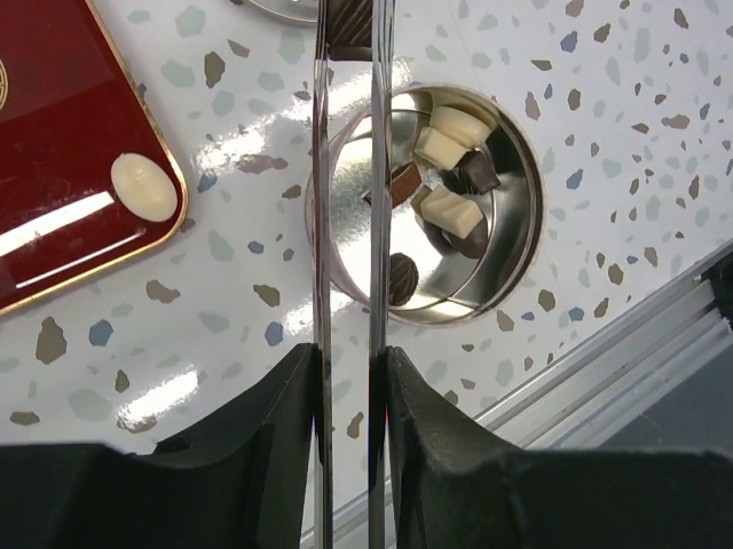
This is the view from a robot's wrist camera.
**Question:** Along the viewing direction, how far away is the spot at pixel (473, 220)?
**Answer:** Somewhere near 0.277 metres.

**Question:** Along the viewing direction, how far away is the chocolate at (452, 213)?
**Answer:** Somewhere near 0.277 metres.

**Question:** Along the viewing direction, how far away is the spot at pixel (519, 427)?
**Answer:** Somewhere near 0.353 metres.

**Question:** Along the viewing direction, how far away is the spot at pixel (558, 261)?
**Answer:** Somewhere near 0.351 metres.

**Question:** Along the viewing direction, how far away is the spot at pixel (530, 224)?
**Answer:** Somewhere near 0.278 metres.

